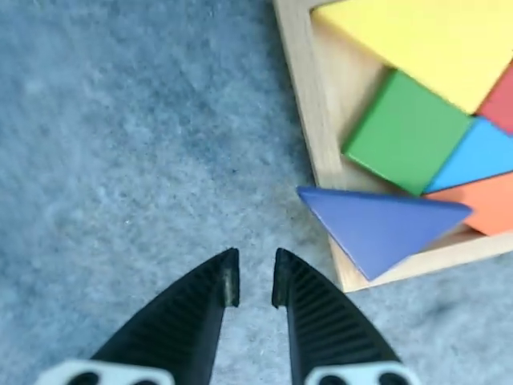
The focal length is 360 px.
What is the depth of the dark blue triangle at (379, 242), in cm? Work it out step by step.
Physical size ≈ 3.4 cm
Edge pixels: (376, 277), (385, 194)
Apparent size = √((385 - 376)² + (277 - 194)²) = 83 px
Distance from the camera = focal length · physical size / apparent size = 360 · 3.4 / 83 = 14.7 cm
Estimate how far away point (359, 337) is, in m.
0.09
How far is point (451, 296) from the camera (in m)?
0.17
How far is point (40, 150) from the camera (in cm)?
13.8
